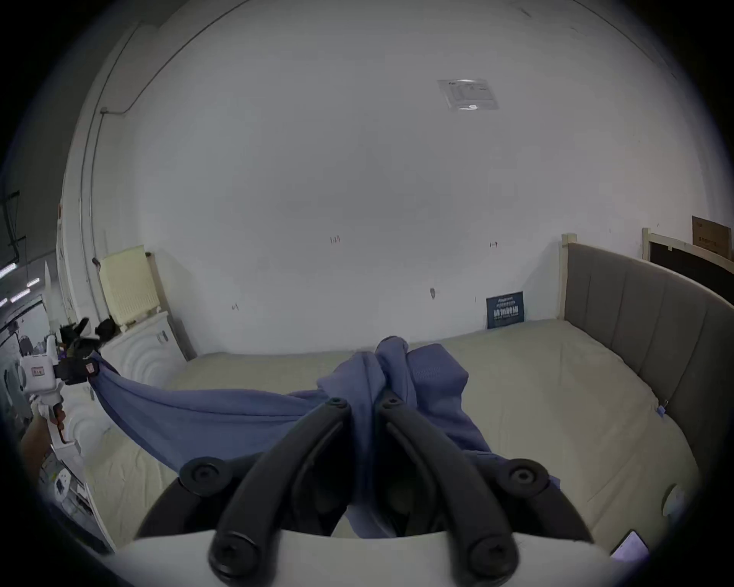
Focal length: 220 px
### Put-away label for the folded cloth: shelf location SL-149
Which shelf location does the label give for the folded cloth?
The label gives shelf location SL-149.

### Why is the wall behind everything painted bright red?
The wall isn't red; it is white.

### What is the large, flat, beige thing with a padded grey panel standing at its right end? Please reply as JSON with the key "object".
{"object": "bed"}

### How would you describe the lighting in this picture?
Dim, with dark corners

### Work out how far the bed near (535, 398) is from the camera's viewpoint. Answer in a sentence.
I'd say 0.396 metres.

